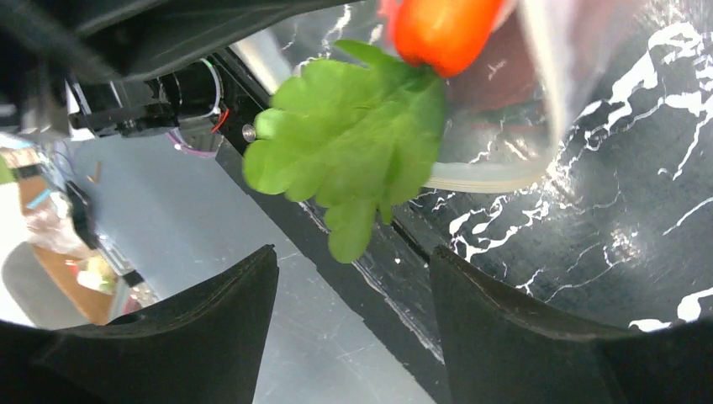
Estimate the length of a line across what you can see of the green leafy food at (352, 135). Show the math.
True size ~ 7.9 cm
Opposite edges: (297, 200), (410, 67)
Size in pixels = sqrt((410 - 297)**2 + (200 - 67)**2) = 175 px
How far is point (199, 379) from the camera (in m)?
0.076
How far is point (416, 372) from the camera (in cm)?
40.3
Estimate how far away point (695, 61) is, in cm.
20.8
